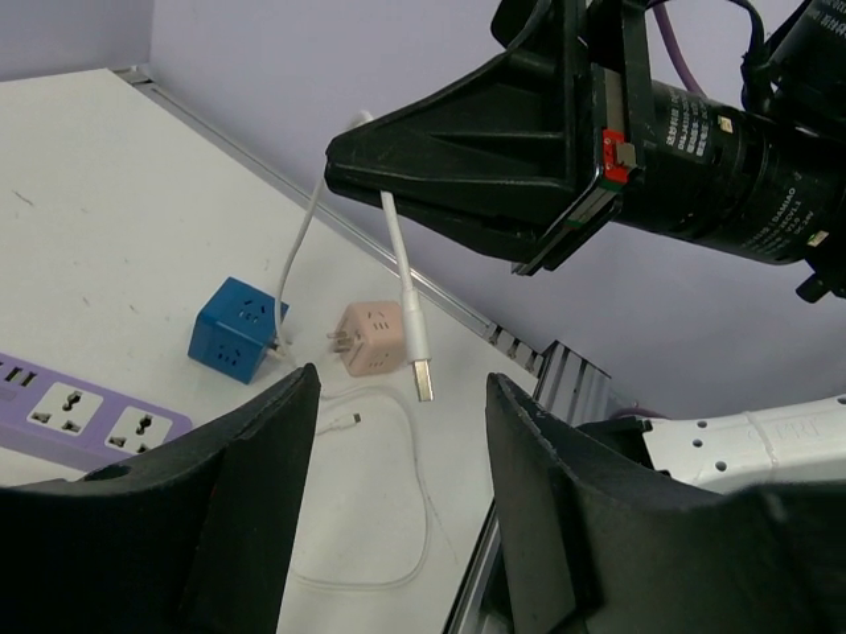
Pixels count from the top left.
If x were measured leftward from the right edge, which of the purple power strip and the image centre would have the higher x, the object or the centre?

the object

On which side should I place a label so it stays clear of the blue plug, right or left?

right

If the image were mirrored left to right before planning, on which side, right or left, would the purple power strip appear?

right

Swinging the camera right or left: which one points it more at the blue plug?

left

